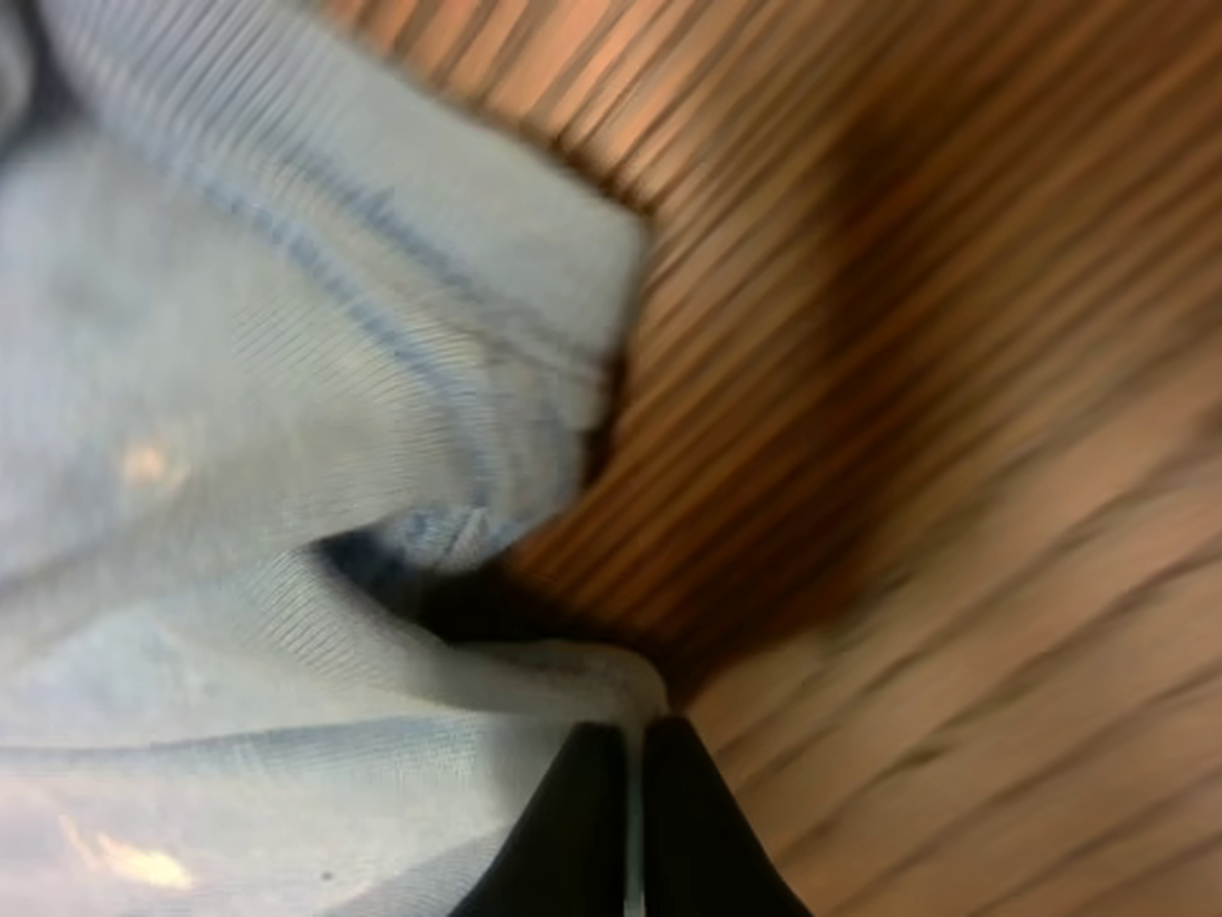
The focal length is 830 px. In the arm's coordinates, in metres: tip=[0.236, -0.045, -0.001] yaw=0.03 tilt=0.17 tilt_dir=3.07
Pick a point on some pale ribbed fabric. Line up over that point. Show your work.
Pale ribbed fabric: pixel (227, 296)
Where the gripper would land: (641, 708)
Gap right in the image: about -0.047 m
Gap up in the image: about 0.049 m
Image right, in the arm's axes = (cos(yaw), sin(yaw)) = (cos(0.03), sin(0.03)) = (1.000, 0.030)
Image up, in the arm's axes = (-sin(yaw), cos(yaw)) = (-0.030, 1.000)
Move = gap right * image right + gap up * image up = -0.047 * (1.000, 0.030) + 0.049 * (-0.030, 1.000) = (-0.048, 0.048) m
Target = tip + move = (0.236, -0.045) + (-0.048, 0.048) = (0.188, 0.003) m
Distance to move = sqrt((-0.048)^2 + 0.048^2) = 0.068 m
Lined up before the move (within 0.02 m)? 0.068 >= 0.02, so no
